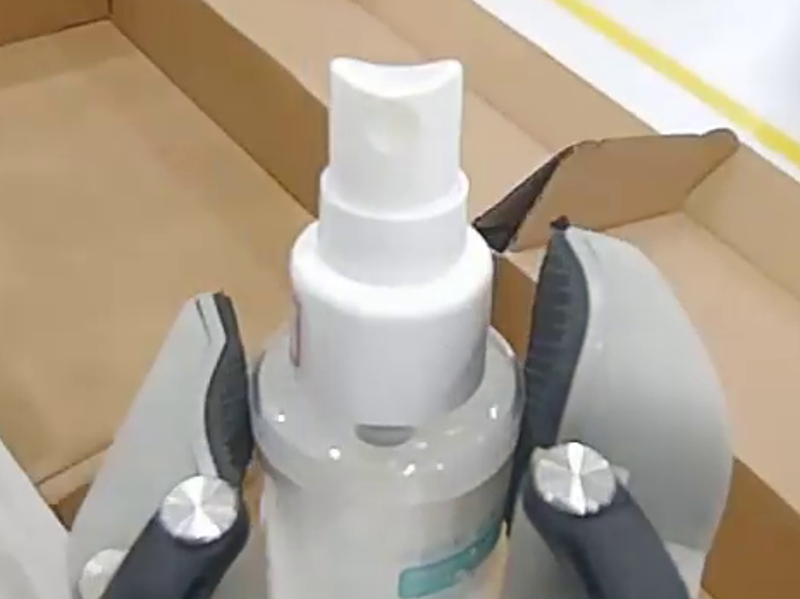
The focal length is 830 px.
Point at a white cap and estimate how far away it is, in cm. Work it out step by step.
Pixel: (394, 265)
Edges: (388, 426), (394, 66)
Size in the image = √((394 − 388)² + (426 − 66)²) = 360 px
True size ≈ 4.4 cm
Distance from the camera = focal length × true size ÷ size in the image = 830 × 4.4 ÷ 360 = 10.1 cm
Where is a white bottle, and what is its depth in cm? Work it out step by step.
Pixel: (386, 405)
Edges: (255, 425), (516, 425)
Size in the image = 516 − 255 = 261 px
True size ≈ 3.5 cm
Distance from the camera = focal length × true size ÷ size in the image = 830 × 3.5 ÷ 261 = 11.1 cm
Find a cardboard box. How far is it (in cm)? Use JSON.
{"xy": [66, 133], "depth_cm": 45.3}
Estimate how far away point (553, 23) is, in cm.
188.2
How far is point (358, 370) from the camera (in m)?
0.103
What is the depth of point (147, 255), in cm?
40.7
